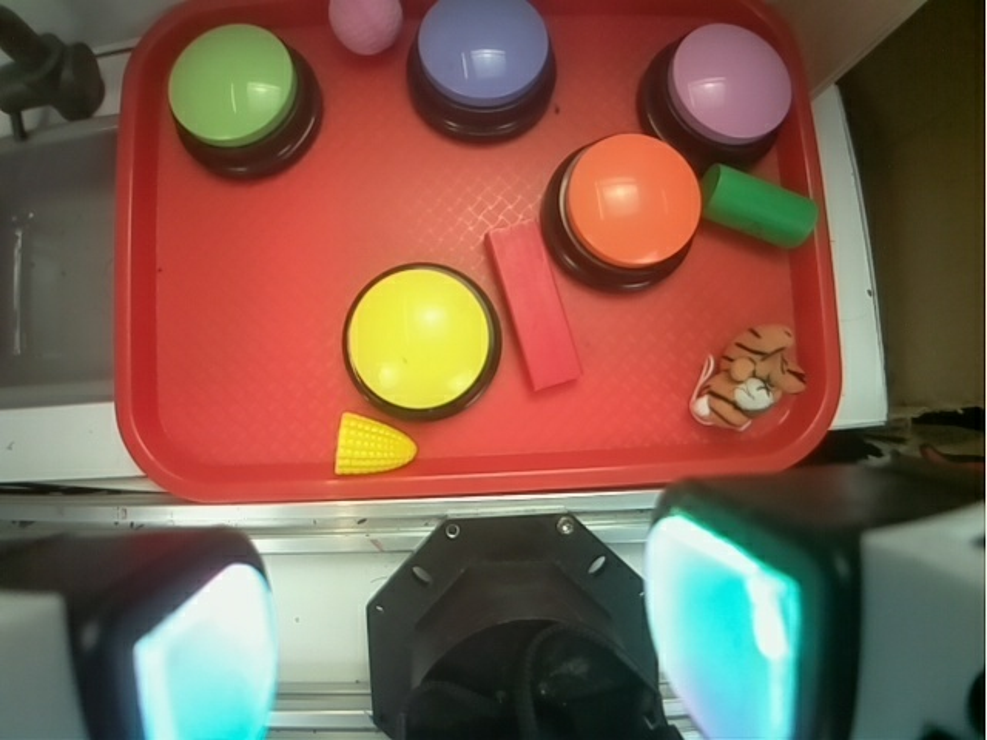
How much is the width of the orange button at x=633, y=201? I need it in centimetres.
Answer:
7.5 centimetres
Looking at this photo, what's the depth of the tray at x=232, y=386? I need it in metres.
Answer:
0.288 metres
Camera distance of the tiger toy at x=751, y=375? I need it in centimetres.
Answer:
26.7 centimetres
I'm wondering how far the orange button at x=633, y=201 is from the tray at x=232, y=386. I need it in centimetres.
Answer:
24.3 centimetres
